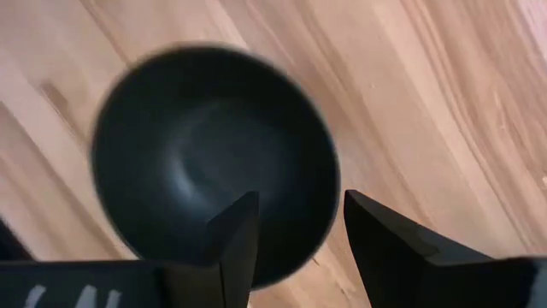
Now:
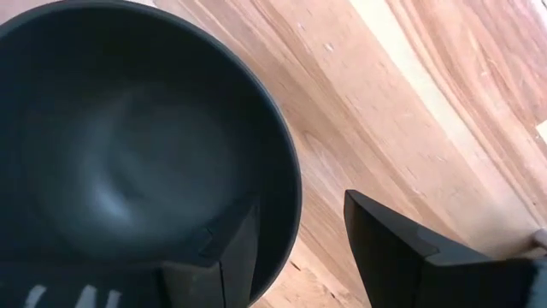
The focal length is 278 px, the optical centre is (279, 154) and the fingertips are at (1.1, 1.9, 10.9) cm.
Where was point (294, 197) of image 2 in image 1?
[333, 195]
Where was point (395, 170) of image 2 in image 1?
[412, 193]
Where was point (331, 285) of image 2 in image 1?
[342, 281]
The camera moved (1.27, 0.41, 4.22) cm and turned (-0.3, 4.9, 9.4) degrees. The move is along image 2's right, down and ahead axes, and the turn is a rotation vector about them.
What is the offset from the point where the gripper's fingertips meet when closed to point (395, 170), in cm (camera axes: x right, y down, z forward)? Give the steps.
In image 1: (412, 193)
Lens distortion: small
With the camera's turn undone = (412, 193) rotated by (0.3, -4.9, -9.4) degrees = (388, 171)
Parallax in x = 388 - 395 = -7 px, too small to triangulate
Estimated depth ≈ 18.5 cm
Right of the camera = (x - centre x) × depth / focal length = (395 - 279) × 18.5 / 278 = 7.7 cm
Down from the camera = (y - centre y) × depth / focal length = (170 - 154) × 18.5 / 278 = 1.1 cm
From the fingertips = (right, down, depth) - fingertips = (7.7, 1.1, 18.5) - (1.1, 1.9, 10.9) = (6.6, -0.8, 7.6) cm
Would the fingertips close on that exact spot? no
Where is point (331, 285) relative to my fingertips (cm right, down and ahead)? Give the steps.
In image 1: (342, 281)
Lens distortion: small
With the camera's turn undone = (342, 281) rotated by (0.3, -4.9, -9.4) degrees = (337, 267)
Parallax in y = 267 - 285 = -18 px
Pixels from centre = 267 - 154 = 113 px
Depth = (focal length × move down - pixels from centre × move ahead) / parallax = (278 × 0.41 - 113 × 4.22) / (-18) = (113.98 - 476.86) / (-18) = -362.88 / (-18) = 20.2 cm
Right of the camera = (x - centre x) × depth / focal length = (331 - 279) × 20.2 / 278 = 3.8 cm
Down from the camera = (y - centre y) × depth / focal length = (285 - 154) × 20.2 / 278 = 9.5 cm
From the fingertips = (right, down, depth) - fingertips = (3.8, 9.5, 20.2) - (1.1, 1.9, 10.9) = (2.7, 7.6, 9.3) cm
Would the fingertips close on that exact spot? no
